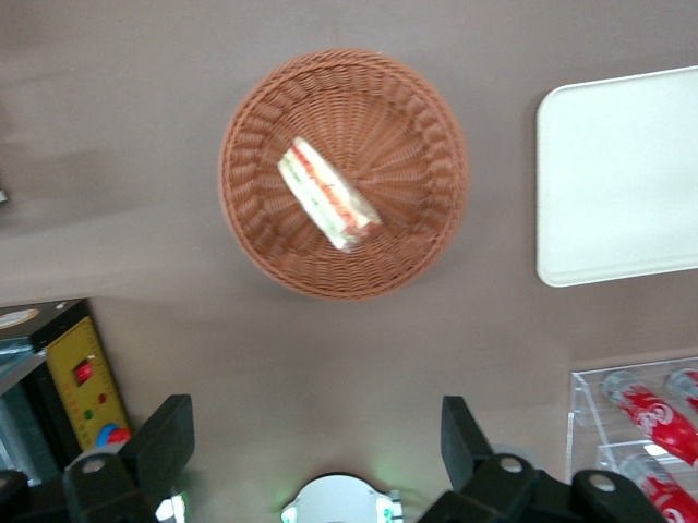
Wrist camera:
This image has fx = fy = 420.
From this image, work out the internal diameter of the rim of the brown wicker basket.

about 27 centimetres

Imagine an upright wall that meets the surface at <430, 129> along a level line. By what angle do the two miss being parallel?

about 27 degrees

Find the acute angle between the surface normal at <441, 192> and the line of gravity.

about 61 degrees

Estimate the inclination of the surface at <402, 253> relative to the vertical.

about 36 degrees

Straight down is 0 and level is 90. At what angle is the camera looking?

about 18 degrees

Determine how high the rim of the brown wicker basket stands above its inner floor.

about 5 centimetres

